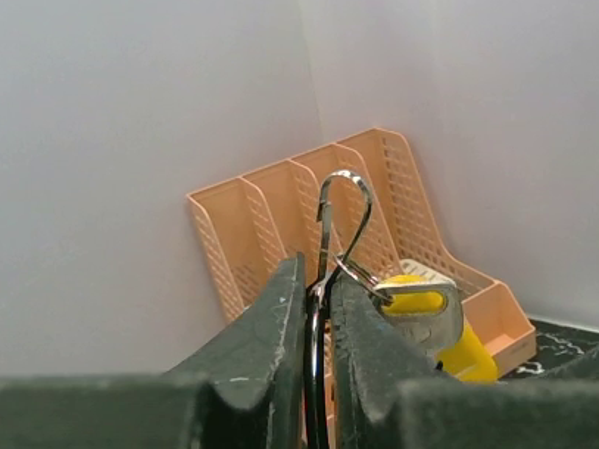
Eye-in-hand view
The z-distance from the camera to point (371, 74) is 88.1 centimetres.
From the viewpoint of this photo, point (411, 356) is 8.6 centimetres away.
Given point (449, 242) and point (50, 355), the farther one from the lens is point (449, 242).
